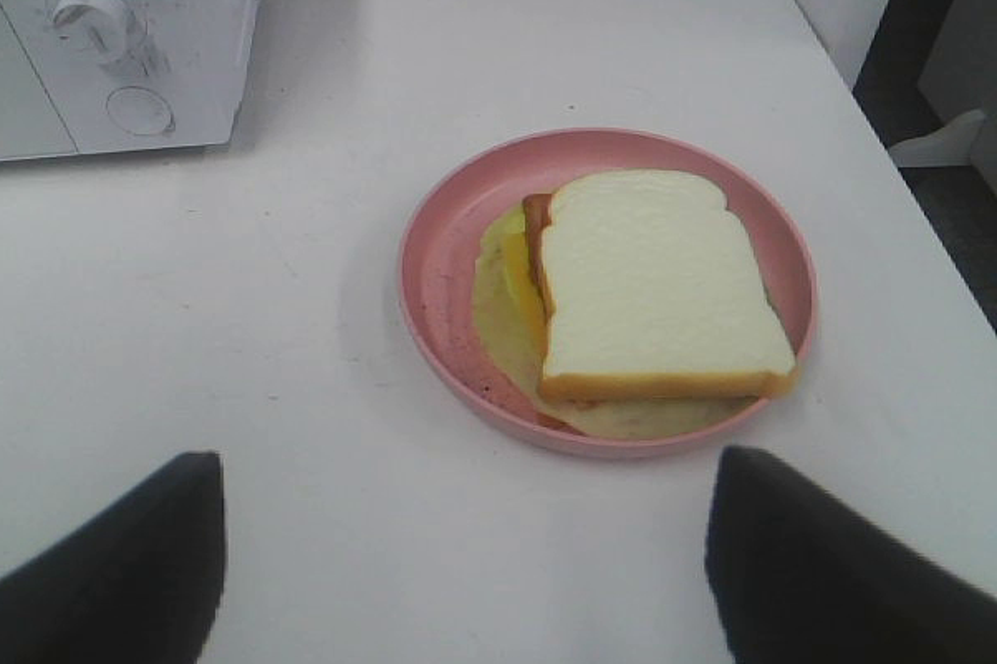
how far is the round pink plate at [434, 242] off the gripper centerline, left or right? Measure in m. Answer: 0.011m to the left.
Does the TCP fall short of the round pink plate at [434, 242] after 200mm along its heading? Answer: Yep.
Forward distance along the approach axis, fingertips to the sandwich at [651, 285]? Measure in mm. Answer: 260mm.
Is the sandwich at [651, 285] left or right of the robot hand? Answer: Right.
